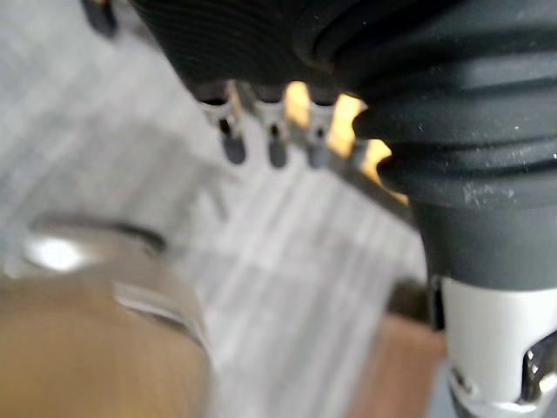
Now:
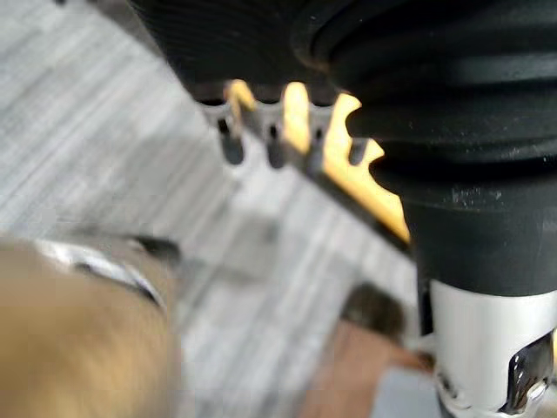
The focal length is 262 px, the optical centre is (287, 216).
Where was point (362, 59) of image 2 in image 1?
on the gripper
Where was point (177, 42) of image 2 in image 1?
on the gripper
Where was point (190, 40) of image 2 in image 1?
on the gripper
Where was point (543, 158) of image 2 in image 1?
on the gripper
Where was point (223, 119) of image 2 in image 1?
on the gripper
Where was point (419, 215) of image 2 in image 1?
on the gripper
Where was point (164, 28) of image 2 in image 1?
on the gripper
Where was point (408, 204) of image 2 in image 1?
on the gripper
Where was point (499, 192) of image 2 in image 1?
on the gripper
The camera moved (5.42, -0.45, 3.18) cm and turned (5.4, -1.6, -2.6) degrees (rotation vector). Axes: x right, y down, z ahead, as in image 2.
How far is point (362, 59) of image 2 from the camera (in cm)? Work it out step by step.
In image 1: it moves with the camera, so can't triangulate
Depth ≈ 5.8 cm
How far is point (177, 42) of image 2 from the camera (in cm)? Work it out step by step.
In image 1: it moves with the camera, so can't triangulate
Depth ≈ 7.6 cm
